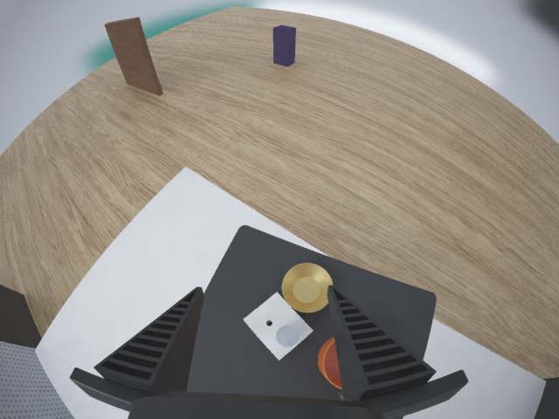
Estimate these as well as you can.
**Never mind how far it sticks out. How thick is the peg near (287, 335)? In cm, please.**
3.6 centimetres

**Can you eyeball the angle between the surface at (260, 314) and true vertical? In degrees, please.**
90 degrees

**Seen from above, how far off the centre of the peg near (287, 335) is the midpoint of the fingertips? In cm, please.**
2.6 centimetres

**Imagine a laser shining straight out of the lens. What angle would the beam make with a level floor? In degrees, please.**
59 degrees

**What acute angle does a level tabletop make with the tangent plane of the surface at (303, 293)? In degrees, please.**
0 degrees

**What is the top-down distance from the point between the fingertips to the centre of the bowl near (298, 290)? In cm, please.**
10.7 centimetres

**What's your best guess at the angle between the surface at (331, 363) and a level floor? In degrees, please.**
0 degrees

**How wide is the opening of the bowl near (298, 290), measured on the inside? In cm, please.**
10.6 centimetres

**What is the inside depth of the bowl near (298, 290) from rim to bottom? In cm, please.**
2.4 centimetres

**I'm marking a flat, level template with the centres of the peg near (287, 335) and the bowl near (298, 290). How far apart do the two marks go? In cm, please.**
11.2 centimetres

